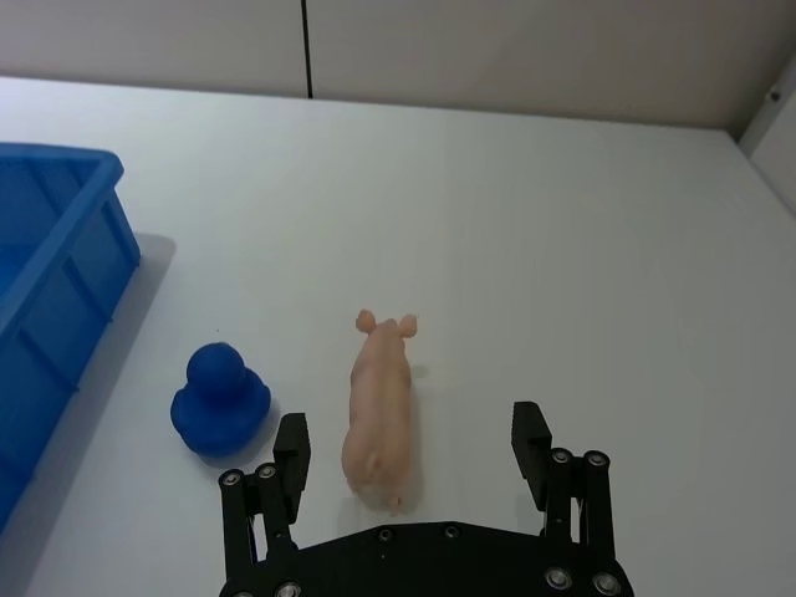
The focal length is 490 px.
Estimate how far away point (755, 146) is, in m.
0.454
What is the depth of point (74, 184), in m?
0.289
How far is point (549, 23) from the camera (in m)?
0.431
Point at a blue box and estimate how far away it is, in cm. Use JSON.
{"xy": [50, 286], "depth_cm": 23.2}
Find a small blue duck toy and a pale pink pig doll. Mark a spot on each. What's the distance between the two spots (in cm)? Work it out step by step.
Small blue duck toy: pixel (220, 401), depth ≈ 23.0 cm
Pale pink pig doll: pixel (382, 412), depth ≈ 22.7 cm
Difference in the image plane ≈ 7.6 cm
Depth difference = 23.0 − 22.7 = 0.3 cm
Straight-line distance = √(difference in the image plane² + depth difference²) = √(7.6² + 0.3²) = 7.6 cm
